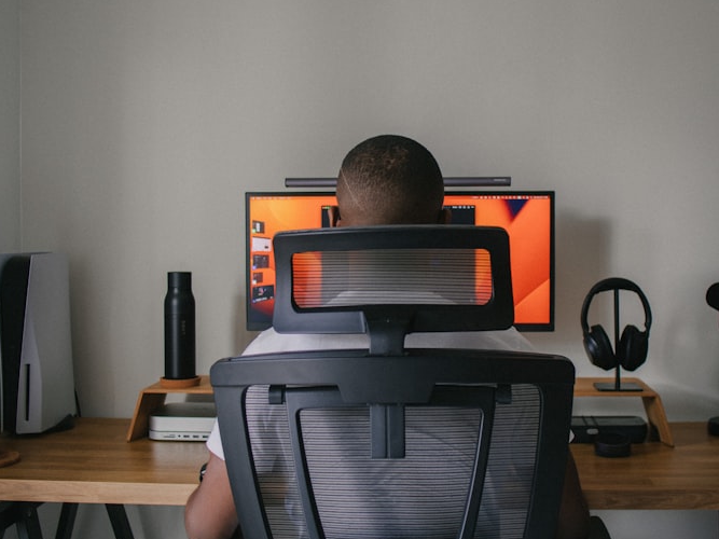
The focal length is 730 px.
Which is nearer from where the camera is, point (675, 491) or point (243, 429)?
point (243, 429)

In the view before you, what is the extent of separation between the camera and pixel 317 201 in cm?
195

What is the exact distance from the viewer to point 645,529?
212 cm

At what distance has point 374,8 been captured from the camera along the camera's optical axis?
2157 millimetres

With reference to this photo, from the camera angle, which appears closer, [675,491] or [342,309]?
[342,309]

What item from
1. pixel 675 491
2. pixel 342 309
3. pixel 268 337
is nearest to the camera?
pixel 342 309

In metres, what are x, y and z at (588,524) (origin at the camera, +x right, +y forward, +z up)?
(0.37, 1.16, -0.41)

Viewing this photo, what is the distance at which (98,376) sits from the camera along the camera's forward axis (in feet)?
7.51

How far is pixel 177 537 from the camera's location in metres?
2.28

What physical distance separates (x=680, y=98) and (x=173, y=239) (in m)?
1.57

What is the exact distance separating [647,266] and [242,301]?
47.5 inches

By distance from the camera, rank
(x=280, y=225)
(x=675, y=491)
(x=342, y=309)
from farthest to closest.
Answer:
(x=280, y=225)
(x=675, y=491)
(x=342, y=309)

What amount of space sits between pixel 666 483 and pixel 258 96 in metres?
1.53

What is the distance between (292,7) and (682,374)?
159 centimetres

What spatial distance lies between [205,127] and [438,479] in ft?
5.10

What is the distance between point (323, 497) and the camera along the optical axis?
0.99 m

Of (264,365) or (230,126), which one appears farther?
(230,126)

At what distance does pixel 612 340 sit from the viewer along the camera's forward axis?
6.83 feet

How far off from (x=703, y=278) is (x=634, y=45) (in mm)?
710

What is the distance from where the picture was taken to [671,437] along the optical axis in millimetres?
1810

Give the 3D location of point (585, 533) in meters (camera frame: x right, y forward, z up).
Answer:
(0.37, 1.17, -0.42)

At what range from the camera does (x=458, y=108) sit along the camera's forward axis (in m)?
2.14

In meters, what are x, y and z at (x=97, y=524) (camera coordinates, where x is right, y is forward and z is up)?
(-0.81, 2.32, -0.78)
